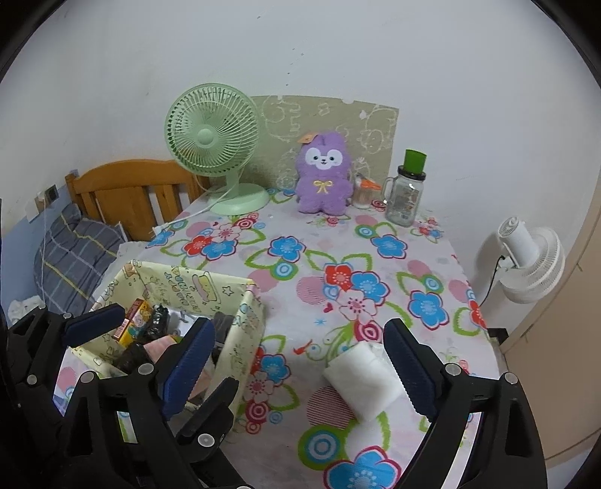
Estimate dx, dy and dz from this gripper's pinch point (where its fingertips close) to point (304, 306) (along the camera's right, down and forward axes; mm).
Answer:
(7, 38, 218)

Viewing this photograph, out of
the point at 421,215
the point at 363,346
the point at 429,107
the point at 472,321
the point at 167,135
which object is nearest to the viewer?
the point at 363,346

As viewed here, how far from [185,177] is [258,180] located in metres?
0.250

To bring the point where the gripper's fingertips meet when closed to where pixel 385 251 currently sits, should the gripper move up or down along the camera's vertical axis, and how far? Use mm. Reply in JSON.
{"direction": "up", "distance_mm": 51}

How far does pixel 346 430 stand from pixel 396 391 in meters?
0.074

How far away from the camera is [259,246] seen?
462mm

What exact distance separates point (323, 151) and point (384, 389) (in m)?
0.522

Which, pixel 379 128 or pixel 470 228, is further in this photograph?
pixel 470 228

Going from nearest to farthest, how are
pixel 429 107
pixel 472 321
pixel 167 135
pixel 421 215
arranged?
pixel 472 321
pixel 167 135
pixel 429 107
pixel 421 215

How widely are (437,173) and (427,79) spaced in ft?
0.934

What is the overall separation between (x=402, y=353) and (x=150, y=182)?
2.973 feet

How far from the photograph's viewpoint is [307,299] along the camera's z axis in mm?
359

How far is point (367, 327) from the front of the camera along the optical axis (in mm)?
318

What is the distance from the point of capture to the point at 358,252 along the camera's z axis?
0.455 metres

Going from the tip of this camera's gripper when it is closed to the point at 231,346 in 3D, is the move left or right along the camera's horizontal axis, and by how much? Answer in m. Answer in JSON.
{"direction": "left", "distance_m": 0.061}

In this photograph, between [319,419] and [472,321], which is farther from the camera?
[472,321]

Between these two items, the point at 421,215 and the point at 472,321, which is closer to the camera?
the point at 472,321

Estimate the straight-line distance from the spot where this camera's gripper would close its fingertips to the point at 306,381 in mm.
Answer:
171

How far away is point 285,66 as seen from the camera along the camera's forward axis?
0.459 m

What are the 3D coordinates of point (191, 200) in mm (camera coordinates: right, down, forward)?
(-363, -195, 708)

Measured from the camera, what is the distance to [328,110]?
0.528 metres

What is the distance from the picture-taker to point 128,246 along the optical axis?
24.52 inches

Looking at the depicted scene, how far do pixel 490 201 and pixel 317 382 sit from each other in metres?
0.777

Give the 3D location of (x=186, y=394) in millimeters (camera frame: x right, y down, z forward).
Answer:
(-46, 56, 75)

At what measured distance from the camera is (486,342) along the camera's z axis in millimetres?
277

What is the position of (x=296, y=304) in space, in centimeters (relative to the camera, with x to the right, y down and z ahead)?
(-0.4, 7.1, 35.1)

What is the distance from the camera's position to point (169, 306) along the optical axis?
11.94 inches
